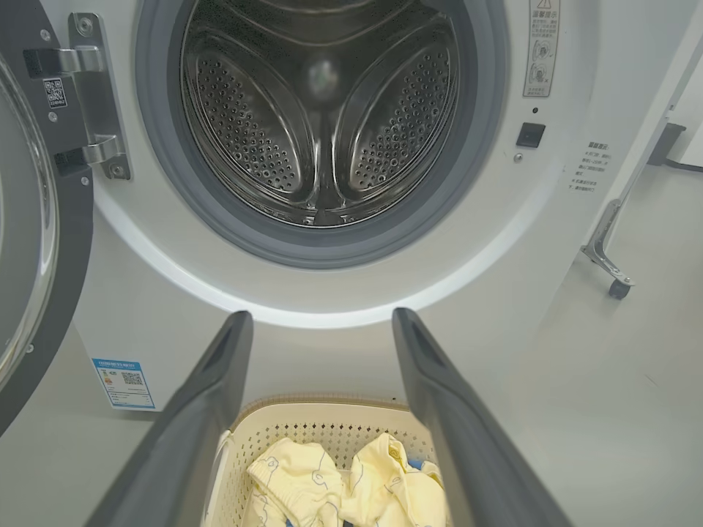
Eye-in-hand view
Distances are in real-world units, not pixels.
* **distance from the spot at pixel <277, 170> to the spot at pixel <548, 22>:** 27.9 centimetres
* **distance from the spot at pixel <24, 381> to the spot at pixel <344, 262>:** 31.7 centimetres
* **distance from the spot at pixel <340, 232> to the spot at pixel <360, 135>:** 10.5 centimetres
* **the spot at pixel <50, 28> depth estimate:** 24.2 centimetres
